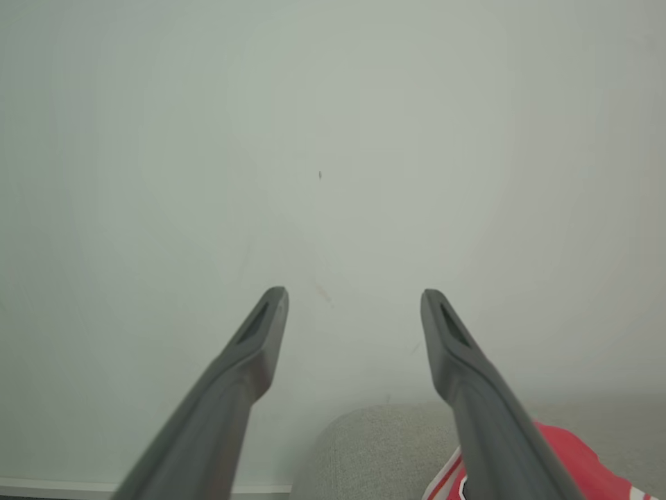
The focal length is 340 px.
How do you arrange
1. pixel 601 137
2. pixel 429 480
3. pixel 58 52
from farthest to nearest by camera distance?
pixel 601 137, pixel 58 52, pixel 429 480

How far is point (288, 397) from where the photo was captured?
526 mm

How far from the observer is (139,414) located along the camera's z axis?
511mm

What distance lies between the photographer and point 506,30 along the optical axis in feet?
1.430

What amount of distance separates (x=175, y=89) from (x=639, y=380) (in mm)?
899

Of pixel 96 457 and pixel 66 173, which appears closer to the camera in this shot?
pixel 66 173

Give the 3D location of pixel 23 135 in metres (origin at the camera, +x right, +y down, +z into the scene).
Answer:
(-0.367, -0.136, 0.422)

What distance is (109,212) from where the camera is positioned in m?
0.448

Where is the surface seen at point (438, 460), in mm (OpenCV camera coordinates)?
(101, 204, 302)

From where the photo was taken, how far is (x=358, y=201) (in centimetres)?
46.9

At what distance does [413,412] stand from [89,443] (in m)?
0.505

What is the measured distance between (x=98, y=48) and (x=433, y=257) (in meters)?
0.489

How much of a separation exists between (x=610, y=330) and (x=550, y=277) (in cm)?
17.2

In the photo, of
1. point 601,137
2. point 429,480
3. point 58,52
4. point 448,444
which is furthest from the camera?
point 601,137

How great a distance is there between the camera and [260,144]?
0.446m

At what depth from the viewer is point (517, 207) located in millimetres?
485

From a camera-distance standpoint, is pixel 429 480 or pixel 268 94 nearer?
pixel 429 480

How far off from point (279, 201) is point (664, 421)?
1.911 ft

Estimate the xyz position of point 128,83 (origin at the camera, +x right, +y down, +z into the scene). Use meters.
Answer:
(-0.240, -0.194, 0.421)

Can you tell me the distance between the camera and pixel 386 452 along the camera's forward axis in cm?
32.0

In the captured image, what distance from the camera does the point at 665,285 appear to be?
52.7 cm

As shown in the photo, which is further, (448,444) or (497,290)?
(497,290)

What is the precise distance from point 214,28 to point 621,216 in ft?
2.067
